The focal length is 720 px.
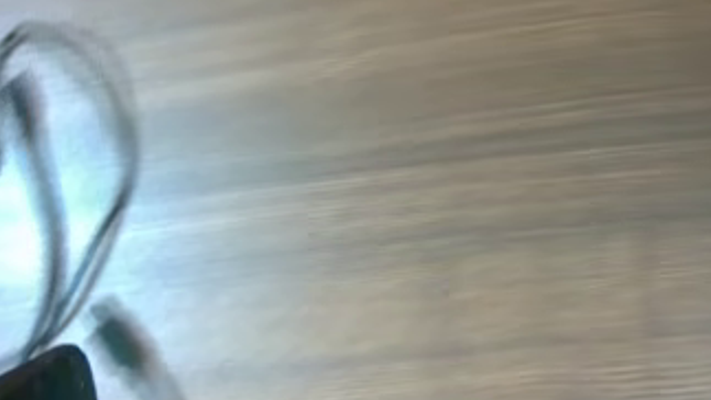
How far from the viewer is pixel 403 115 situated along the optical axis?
0.385 m

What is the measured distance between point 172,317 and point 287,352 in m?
0.066

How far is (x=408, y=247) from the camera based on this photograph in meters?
0.385

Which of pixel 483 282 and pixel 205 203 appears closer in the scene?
pixel 483 282

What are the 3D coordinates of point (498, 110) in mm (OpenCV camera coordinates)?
(77, -48, 375)

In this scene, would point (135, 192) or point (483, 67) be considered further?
point (135, 192)

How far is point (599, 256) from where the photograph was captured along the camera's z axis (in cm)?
36.5

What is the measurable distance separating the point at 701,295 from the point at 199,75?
295mm

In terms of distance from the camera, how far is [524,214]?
0.373 metres

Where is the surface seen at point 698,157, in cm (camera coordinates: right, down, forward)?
(18.0, -2.2, 35.4)

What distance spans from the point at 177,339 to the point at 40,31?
19.2cm

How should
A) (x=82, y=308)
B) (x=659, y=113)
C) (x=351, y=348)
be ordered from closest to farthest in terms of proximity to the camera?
(x=659, y=113)
(x=351, y=348)
(x=82, y=308)

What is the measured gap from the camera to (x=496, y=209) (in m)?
0.375

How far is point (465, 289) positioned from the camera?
1.243 ft

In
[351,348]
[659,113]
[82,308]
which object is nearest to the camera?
[659,113]

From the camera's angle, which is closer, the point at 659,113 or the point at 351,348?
the point at 659,113

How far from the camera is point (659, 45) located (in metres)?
0.358

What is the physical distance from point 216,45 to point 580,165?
0.211 meters

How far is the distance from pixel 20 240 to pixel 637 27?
360mm

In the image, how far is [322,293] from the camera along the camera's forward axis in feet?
1.292

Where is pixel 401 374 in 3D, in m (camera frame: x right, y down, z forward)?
(0.026, 0.091, 0.386)

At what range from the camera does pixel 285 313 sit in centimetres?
39.8

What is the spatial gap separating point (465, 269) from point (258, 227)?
0.114 metres
